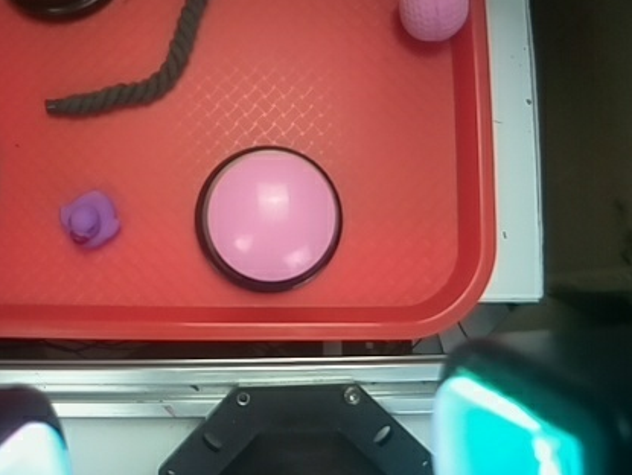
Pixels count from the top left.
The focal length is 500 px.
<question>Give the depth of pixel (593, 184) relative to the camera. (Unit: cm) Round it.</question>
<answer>35cm</answer>
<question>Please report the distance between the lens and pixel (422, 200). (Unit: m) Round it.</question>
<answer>0.32m</answer>
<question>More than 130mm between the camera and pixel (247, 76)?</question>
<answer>yes</answer>
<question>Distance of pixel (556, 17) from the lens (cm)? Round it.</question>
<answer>35cm</answer>
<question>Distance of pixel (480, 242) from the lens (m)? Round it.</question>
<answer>0.31m</answer>
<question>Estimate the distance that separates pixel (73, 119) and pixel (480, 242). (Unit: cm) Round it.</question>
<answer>26cm</answer>
